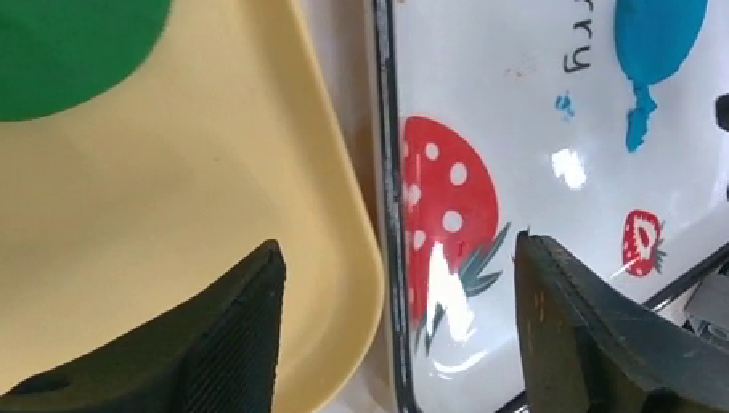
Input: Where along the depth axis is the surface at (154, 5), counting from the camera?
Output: 147 mm
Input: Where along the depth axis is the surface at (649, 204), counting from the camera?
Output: 315 mm
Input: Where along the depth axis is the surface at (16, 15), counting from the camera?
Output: 132 mm
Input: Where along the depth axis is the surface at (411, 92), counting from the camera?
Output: 203 mm
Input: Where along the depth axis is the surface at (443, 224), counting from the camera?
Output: 231 mm
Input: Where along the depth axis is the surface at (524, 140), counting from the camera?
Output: 243 mm
